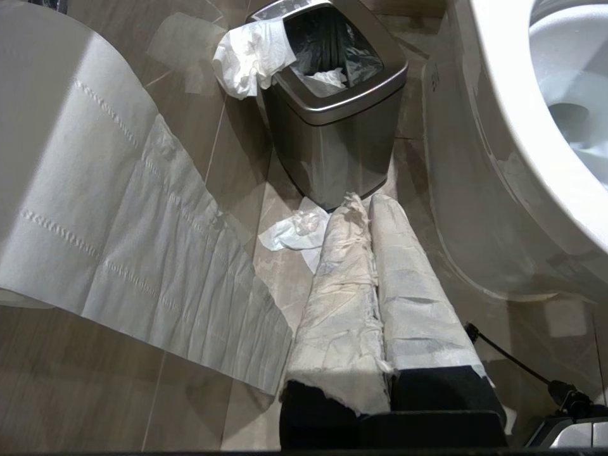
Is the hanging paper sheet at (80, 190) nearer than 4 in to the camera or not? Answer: no
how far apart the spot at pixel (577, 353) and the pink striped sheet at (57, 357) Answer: not in this picture
